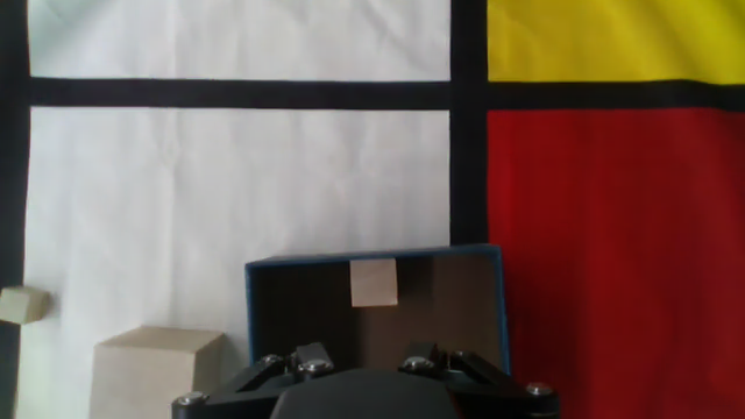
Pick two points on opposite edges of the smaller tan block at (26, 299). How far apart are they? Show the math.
True size: about 2.3 cm
Endpoints: (26, 286), (26, 322)
Size in the image = 322 - 286 = 36 px
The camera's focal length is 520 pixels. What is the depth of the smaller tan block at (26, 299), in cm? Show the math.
Depth = focal length * true size / size in the image = 520 * 2.3 / 36 = 33.2 cm
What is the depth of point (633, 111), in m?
0.357
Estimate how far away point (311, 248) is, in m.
0.349
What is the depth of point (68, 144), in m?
0.350
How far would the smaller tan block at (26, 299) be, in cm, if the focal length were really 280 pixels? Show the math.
Depth = focal length * true size / size in the image = 280 * 2.3 / 36 = 17.9 cm
